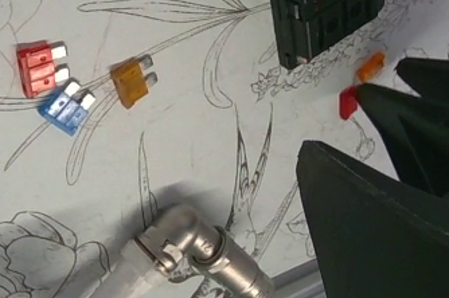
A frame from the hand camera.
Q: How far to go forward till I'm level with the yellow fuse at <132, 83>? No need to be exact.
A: 61 mm
